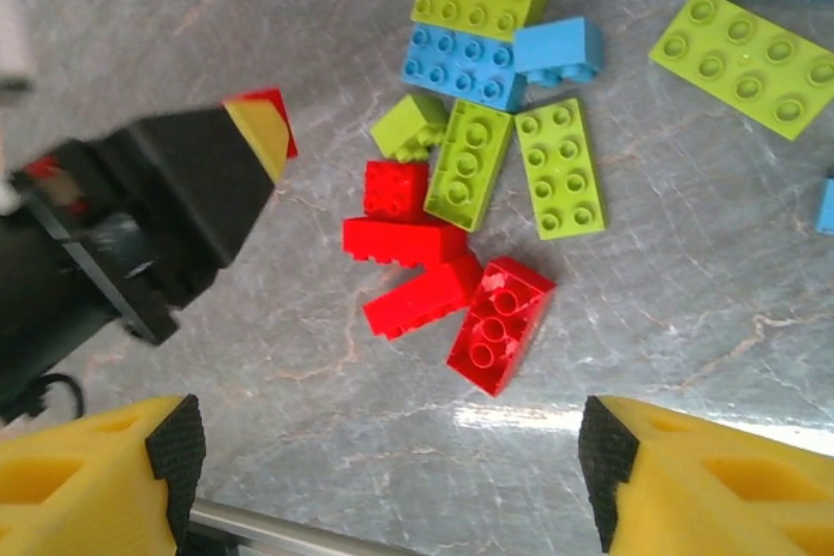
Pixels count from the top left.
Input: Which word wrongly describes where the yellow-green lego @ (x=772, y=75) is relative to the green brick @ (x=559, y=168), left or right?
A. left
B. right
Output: A.
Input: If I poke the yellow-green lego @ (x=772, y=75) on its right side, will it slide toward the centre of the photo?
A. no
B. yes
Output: B.
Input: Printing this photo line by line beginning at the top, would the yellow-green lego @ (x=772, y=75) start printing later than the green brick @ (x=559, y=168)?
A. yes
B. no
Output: B.
